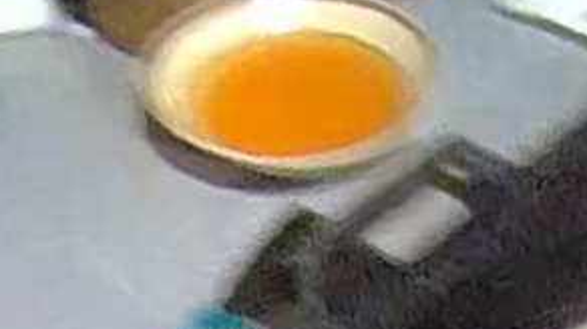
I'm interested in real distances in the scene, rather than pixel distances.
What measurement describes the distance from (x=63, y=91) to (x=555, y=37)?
0.306 m

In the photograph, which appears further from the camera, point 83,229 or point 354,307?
point 83,229

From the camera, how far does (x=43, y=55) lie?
0.707 m

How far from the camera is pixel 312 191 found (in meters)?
0.598

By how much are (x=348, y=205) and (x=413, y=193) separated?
34mm

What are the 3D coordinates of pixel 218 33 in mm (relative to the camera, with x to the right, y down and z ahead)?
(-44, -78, 667)

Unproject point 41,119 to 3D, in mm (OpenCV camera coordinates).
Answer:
(-148, -26, 668)

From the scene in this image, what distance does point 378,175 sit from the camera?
0.594 meters

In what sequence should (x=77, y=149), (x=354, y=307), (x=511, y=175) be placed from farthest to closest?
(x=77, y=149) > (x=511, y=175) > (x=354, y=307)

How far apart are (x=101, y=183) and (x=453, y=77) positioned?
215 mm

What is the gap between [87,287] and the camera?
1.932 ft

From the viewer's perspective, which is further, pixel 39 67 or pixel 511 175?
pixel 39 67

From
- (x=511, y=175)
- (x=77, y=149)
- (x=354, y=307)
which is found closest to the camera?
(x=354, y=307)

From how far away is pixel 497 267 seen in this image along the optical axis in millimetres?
535

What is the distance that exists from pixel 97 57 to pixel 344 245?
22.8cm

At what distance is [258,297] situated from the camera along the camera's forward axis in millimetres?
536

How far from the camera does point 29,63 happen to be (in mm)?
703

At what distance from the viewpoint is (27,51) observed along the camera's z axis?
709 millimetres

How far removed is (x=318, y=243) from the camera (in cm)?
55.9

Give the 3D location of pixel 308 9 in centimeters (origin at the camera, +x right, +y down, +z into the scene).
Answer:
(0.9, -9.1, 66.1)

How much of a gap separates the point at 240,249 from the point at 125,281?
0.201ft

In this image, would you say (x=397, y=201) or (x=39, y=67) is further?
(x=39, y=67)

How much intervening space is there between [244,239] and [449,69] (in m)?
0.175
